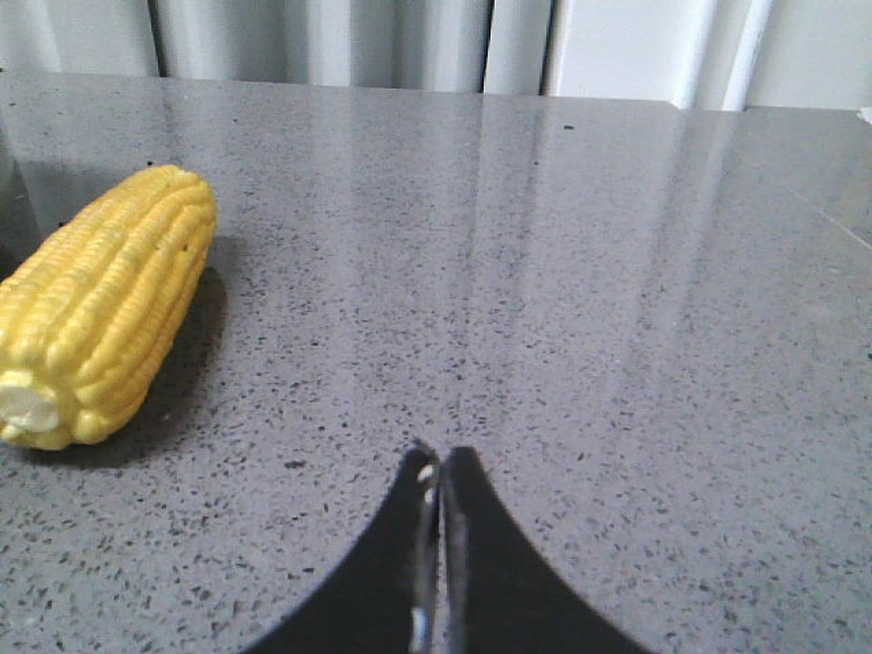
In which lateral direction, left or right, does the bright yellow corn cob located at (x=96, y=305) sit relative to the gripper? left
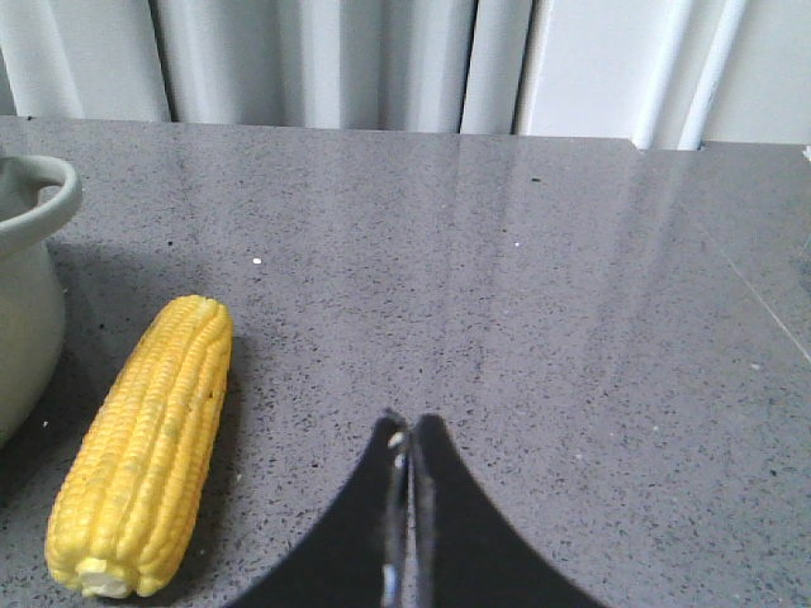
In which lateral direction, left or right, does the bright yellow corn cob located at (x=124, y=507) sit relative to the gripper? left
